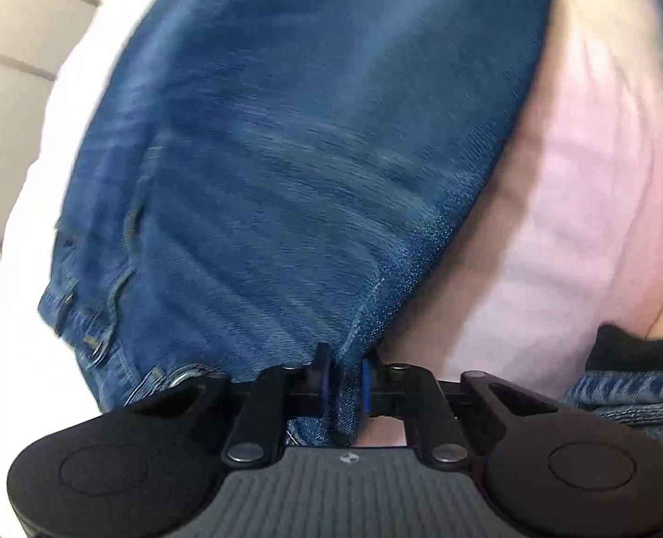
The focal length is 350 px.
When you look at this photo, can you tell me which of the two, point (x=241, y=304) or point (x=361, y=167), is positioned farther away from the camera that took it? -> Point (x=241, y=304).
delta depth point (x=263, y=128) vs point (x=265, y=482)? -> About 12.0 cm.
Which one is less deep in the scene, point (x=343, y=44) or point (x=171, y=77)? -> Point (x=343, y=44).
